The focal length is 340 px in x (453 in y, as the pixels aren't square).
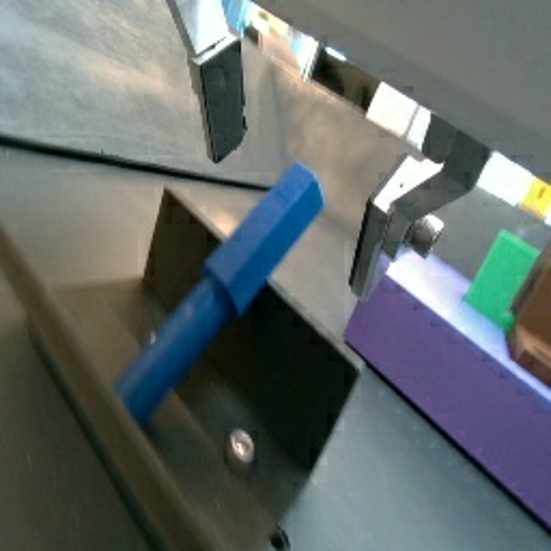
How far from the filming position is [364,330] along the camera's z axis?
9.91 inches

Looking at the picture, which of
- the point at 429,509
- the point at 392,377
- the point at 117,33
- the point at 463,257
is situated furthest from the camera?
the point at 463,257

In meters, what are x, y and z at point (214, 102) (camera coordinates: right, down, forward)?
(-0.024, -0.057, 0.147)

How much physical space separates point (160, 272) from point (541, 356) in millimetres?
249

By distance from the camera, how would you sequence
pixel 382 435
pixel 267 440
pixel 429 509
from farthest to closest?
1. pixel 382 435
2. pixel 429 509
3. pixel 267 440

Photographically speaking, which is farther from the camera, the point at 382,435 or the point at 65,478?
the point at 382,435

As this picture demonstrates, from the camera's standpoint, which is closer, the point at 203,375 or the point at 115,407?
the point at 115,407

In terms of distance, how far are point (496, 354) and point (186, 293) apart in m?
0.197

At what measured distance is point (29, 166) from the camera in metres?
0.238

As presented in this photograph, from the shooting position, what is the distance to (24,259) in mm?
103

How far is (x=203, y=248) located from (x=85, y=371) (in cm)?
8.5

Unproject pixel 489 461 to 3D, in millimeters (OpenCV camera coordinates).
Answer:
(141, 90, 213)

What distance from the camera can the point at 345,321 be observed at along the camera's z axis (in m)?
0.298

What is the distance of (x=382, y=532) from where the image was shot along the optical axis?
0.144m

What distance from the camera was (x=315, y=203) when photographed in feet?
0.482

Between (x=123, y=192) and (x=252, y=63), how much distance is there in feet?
1.206

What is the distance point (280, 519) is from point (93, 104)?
0.996 ft

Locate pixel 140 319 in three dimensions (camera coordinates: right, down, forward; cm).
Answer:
(-6.2, 1.6, 16.2)

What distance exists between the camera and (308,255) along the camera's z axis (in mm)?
394

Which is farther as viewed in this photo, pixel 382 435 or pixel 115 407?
pixel 382 435

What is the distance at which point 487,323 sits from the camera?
27.7 cm

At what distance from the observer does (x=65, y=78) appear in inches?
11.14

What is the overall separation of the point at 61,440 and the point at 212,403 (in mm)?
55
